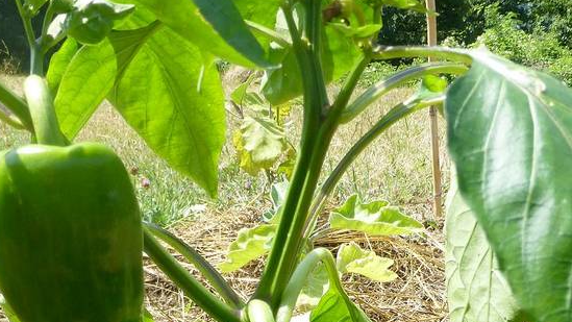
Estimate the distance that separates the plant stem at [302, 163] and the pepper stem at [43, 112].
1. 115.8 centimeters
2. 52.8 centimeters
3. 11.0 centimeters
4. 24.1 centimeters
3

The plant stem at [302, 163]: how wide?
0.9 centimeters

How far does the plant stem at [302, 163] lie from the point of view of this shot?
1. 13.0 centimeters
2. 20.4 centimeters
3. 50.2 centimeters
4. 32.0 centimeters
3

